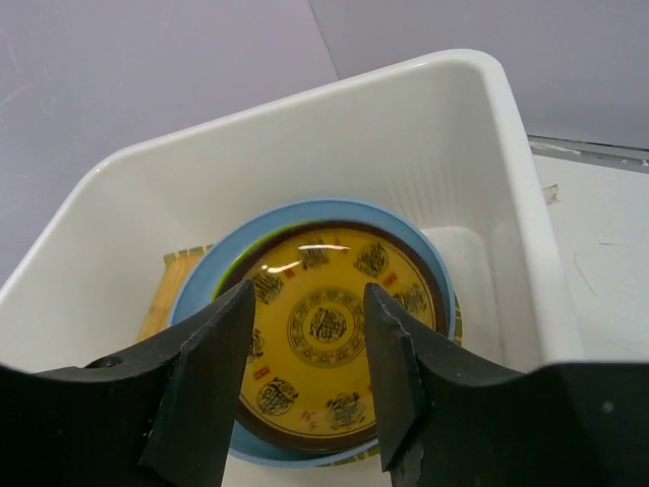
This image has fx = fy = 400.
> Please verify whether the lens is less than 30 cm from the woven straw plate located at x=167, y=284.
no
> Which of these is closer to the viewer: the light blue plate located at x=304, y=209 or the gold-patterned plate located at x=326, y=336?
the gold-patterned plate
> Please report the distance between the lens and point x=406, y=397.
7.6 cm
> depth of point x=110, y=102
36.7 cm
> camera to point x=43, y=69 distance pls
32.6 cm
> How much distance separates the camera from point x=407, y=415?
7.5 cm
